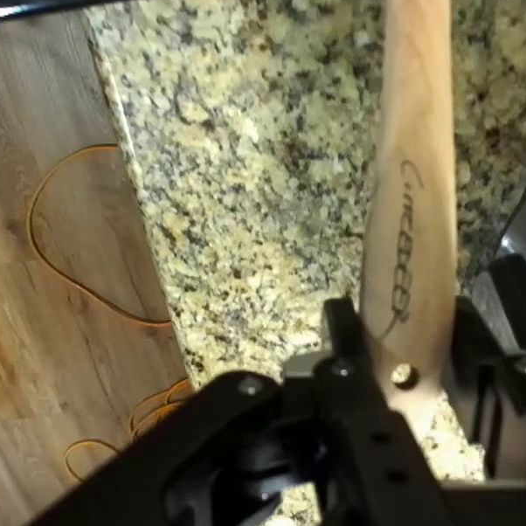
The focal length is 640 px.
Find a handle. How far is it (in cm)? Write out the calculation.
Location: (409, 287)
Endpoints: (372, 199), (455, 203)
Apparent span = √((455 - 372)² + (203 - 199)²) = 83 px
True span ≈ 1.9 cm
Depth = focal length · true span / apparent span = 640 · 1.9 / 83 = 14.7 cm
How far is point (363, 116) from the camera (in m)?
0.36
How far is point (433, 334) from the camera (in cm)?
14.9
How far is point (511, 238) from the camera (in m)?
0.34
